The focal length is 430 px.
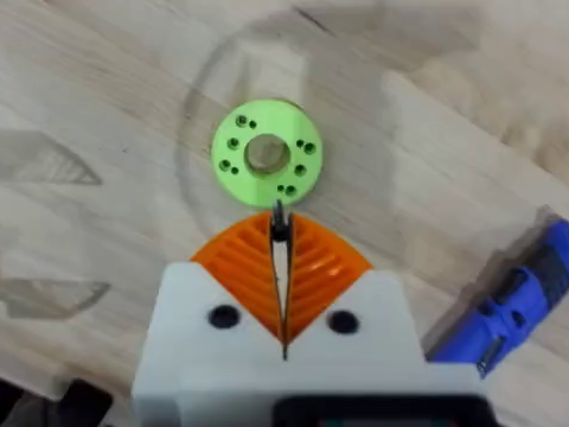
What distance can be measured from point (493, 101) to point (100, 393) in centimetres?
46.0

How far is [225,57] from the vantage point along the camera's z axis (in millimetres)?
338

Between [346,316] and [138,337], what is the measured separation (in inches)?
13.58

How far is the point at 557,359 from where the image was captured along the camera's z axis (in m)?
0.448

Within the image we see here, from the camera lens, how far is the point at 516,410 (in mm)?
468

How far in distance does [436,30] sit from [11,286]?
43.7cm

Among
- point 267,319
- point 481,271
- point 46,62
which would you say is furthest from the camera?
point 481,271

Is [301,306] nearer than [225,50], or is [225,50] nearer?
[301,306]

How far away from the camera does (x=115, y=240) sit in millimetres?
391

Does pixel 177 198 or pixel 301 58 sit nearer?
pixel 301 58

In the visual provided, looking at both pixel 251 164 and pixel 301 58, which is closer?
pixel 301 58

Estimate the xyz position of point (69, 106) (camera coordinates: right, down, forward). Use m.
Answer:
(-0.175, -0.088, 0.347)

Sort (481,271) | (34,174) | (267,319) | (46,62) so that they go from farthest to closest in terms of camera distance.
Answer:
(481,271), (34,174), (46,62), (267,319)

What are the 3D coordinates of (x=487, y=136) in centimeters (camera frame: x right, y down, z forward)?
(17.0, -6.4, 36.7)

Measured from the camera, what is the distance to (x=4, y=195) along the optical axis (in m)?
0.373

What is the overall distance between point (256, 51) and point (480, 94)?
0.604 ft

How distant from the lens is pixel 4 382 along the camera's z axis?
442 mm

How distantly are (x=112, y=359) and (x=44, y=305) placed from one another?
0.086m

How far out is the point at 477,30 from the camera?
1.104 ft

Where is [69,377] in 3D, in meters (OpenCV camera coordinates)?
(-0.222, 0.169, 0.443)

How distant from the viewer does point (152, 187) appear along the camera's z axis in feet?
1.227

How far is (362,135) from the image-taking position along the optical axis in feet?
1.190

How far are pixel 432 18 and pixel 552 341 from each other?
1.096ft
